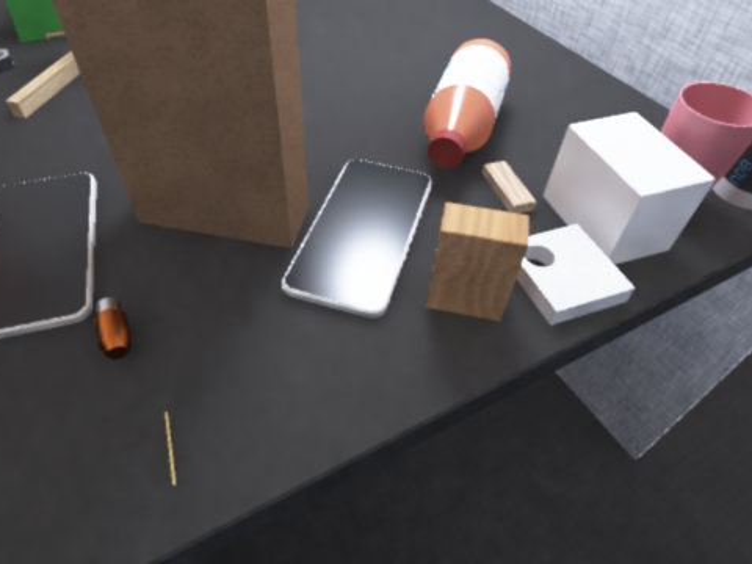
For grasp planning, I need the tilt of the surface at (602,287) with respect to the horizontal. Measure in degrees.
Around 1 degree
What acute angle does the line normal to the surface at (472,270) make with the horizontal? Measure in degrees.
Around 0 degrees
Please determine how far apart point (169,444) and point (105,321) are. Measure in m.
Around 0.092 meters
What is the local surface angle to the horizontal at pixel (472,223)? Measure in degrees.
Around 0 degrees
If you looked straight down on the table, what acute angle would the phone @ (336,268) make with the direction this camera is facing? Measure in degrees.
Around 13 degrees
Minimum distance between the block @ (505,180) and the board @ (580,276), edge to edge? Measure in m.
Around 0.037 meters
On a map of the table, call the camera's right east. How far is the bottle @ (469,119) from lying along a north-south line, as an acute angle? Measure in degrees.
Around 15 degrees
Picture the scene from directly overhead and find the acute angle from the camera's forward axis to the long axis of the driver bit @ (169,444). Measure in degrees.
Around 23 degrees
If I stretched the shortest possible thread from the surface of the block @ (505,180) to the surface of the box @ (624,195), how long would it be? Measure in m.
Around 0.017 meters
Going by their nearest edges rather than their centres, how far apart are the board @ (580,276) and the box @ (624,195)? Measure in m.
Around 0.004 meters
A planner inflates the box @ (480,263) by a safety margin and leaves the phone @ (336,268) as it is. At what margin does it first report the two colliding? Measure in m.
Around 0.023 meters
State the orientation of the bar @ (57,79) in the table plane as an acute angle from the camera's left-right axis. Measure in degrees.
Around 76 degrees
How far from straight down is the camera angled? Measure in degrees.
Around 41 degrees
